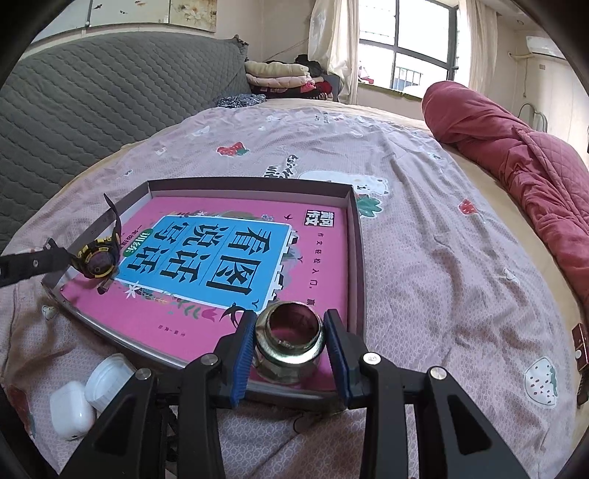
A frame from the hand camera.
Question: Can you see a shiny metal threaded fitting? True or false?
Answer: true

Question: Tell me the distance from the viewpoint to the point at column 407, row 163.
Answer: 412 mm

